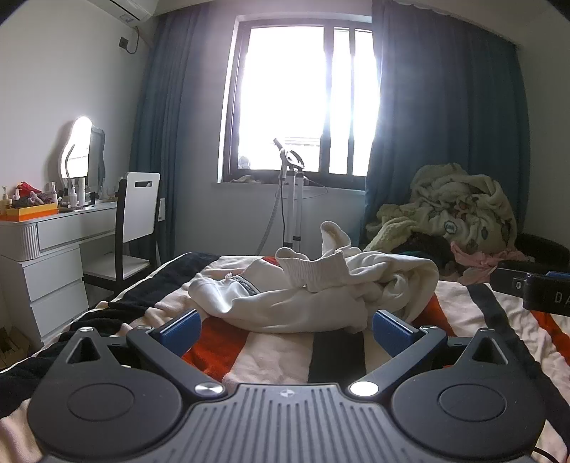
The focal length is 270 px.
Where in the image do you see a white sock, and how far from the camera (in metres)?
[314,271], 0.485 metres

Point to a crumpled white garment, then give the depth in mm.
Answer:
(306, 296), 483 mm

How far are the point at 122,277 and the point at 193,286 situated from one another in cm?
95.8

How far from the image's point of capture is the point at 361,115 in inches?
68.45

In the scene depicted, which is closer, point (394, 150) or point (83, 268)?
point (83, 268)

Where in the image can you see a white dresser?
(46, 256)

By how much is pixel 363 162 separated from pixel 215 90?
1.267 metres

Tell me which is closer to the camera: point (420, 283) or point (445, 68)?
point (420, 283)

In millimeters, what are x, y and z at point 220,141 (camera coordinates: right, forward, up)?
(-531, 1812, 791)

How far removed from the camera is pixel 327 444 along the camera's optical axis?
1.67 inches

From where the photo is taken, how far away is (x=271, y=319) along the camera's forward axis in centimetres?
45.9

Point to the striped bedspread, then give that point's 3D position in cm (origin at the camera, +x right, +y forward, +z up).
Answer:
(271, 356), at (-3.2, 38.4, -17.0)

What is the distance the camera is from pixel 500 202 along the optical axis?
1.114m

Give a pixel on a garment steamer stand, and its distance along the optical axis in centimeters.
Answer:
(292, 199), 164.9 centimeters

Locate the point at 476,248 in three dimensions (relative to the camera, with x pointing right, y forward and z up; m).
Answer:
(1.012, 1.187, -0.007)

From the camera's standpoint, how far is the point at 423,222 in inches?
54.73

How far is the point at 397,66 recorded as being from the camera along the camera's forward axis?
144.3 centimetres

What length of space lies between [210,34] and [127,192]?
1.631 metres

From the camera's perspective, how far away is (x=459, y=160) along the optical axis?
60.57 inches

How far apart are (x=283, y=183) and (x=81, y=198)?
1278mm

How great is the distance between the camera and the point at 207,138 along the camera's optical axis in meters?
1.805

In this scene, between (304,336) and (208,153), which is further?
(208,153)

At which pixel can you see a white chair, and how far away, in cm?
(137, 228), 123.4 cm
